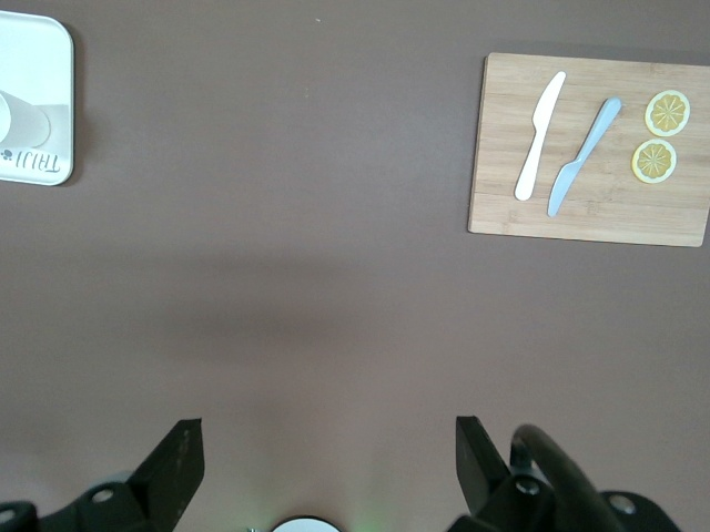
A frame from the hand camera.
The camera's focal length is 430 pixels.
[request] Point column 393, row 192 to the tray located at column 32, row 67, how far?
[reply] 0.521 metres
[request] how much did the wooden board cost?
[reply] i can't tell what the board cost from a photo.
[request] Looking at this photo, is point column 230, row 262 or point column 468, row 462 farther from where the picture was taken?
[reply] point column 230, row 262
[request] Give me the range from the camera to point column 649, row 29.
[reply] 0.568 metres
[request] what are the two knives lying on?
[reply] they're lying on a wooden board.
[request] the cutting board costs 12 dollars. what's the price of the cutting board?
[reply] 12 dollars
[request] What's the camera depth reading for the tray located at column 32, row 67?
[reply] 0.580 metres
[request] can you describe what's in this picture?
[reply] a grey-brown surface with a wooden board holding two knives and two lemon slices at the upper right, part of a white tray with a white cup-like item at the upper left, and black gripper parts along the bottom.
